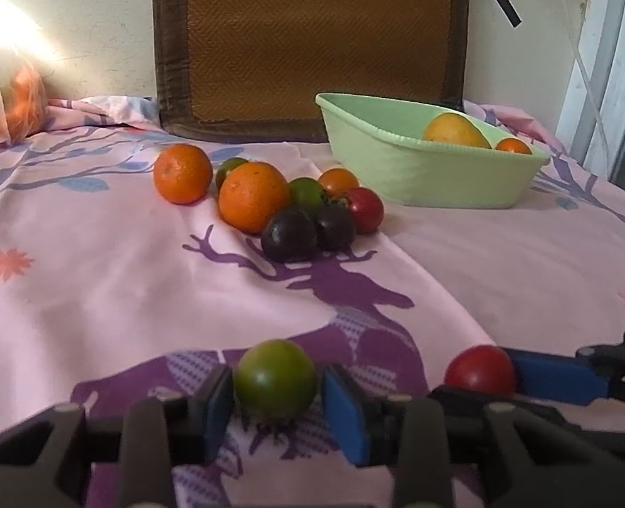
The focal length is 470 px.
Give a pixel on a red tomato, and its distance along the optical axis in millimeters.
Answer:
(366, 208), 277 millimeters

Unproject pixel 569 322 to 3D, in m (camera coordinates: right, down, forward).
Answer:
(0.148, 0.038, 0.238)

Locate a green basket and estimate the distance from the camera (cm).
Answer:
(431, 169), 32.0 cm

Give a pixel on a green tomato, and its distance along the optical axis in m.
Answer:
(275, 380), 0.143 m

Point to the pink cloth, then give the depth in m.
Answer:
(23, 308), 0.176 m

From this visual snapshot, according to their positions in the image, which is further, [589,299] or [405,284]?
[589,299]

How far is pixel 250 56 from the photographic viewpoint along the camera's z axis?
48.6cm

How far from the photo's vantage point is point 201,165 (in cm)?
28.0

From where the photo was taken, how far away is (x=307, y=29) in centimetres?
48.6

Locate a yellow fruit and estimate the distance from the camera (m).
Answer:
(454,130), 0.363 m

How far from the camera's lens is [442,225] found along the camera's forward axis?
1.035ft

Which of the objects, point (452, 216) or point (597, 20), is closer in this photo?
point (452, 216)

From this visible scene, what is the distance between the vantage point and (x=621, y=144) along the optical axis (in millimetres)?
607

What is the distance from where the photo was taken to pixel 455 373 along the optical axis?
0.165 metres

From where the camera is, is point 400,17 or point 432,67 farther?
point 432,67

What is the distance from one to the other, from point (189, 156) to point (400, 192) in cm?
15.2

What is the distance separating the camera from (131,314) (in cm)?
18.9

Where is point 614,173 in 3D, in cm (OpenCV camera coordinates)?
(48.8, -13.2, 63.2)

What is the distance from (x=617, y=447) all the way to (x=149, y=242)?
0.231 m

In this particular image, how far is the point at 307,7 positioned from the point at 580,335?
0.432 meters

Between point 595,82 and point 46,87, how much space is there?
791 mm

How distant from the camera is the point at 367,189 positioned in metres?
0.283
